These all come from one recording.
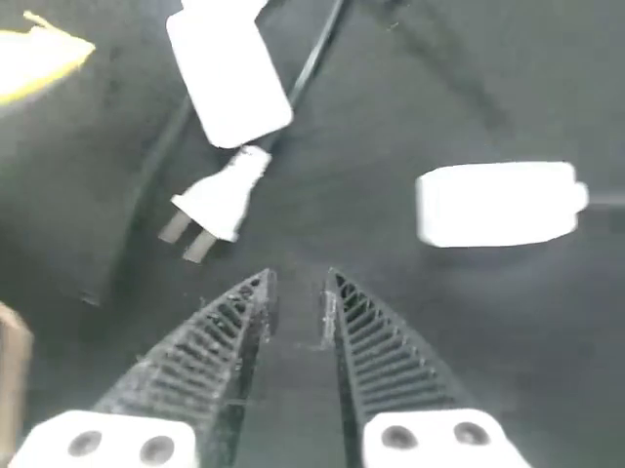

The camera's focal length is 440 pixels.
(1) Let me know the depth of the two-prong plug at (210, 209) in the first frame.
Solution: About 0.182 m
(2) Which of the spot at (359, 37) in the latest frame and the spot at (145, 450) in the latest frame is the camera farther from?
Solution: The spot at (359, 37) in the latest frame
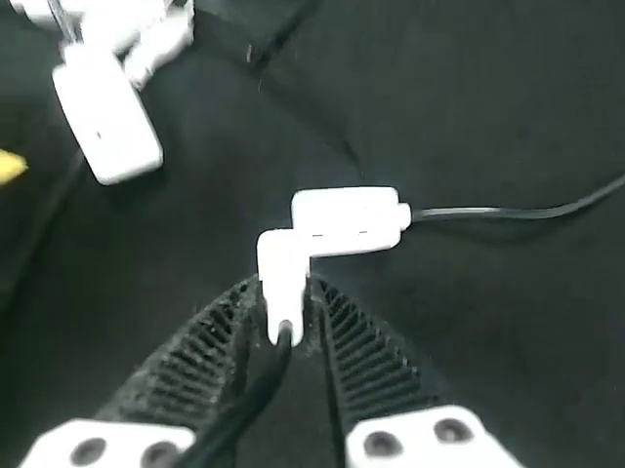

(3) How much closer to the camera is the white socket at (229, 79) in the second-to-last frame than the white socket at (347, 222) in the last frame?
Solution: 0.037 m
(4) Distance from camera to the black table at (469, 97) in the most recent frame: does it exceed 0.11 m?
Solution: Yes
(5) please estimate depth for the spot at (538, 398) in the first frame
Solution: About 0.194 m
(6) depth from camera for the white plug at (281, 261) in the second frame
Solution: About 0.128 m
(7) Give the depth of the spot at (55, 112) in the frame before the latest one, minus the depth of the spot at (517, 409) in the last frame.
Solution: -0.053 m
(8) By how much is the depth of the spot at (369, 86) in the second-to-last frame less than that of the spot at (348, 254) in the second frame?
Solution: 0.043 m
